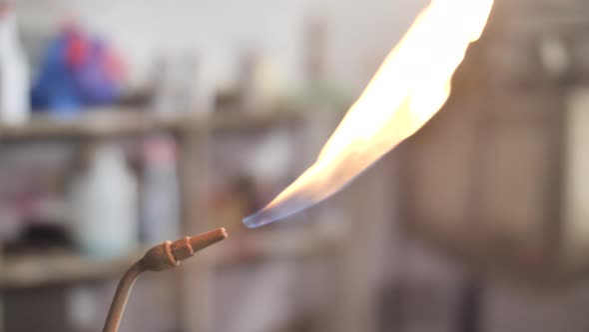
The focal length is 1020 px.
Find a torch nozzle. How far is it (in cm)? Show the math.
Position in the image: (180, 250)
Edge pixels: (143, 264), (226, 231)
Apparent size = √((226 - 143)² + (264 - 231)²) = 89 px
True size ≈ 5.7 cm
Distance = focal length × true size / apparent size = 1020 × 5.7 / 89 = 65.3 cm
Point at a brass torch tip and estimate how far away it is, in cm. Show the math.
Position in the image: (196, 243)
Edge pixels: (172, 252), (226, 231)
Apparent size = √((226 - 172)² + (252 - 231)²) = 58 px
True size ≈ 3.6 cm
Distance = focal length × true size / apparent size = 1020 × 3.6 / 58 = 63.3 cm
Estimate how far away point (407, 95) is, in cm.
72.9
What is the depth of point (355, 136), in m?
0.71
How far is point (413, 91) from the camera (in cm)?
73.5
